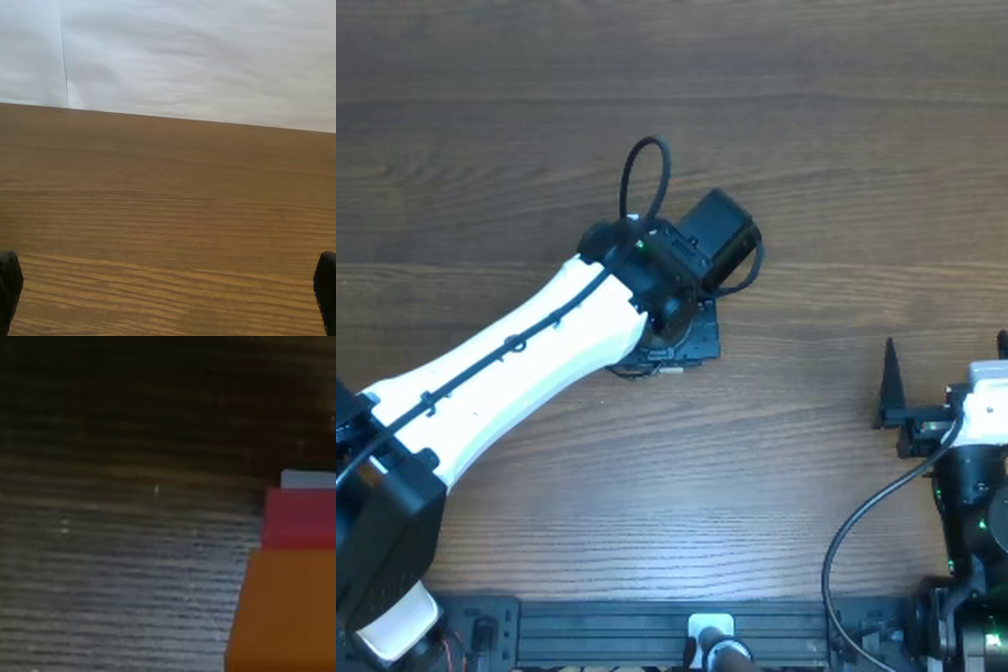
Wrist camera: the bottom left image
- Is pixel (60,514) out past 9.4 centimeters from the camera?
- Yep.
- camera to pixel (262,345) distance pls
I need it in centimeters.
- Depth: 15.9 centimeters.
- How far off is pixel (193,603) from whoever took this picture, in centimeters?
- Roughly 18.1 centimeters.
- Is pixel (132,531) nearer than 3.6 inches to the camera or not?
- Nope.
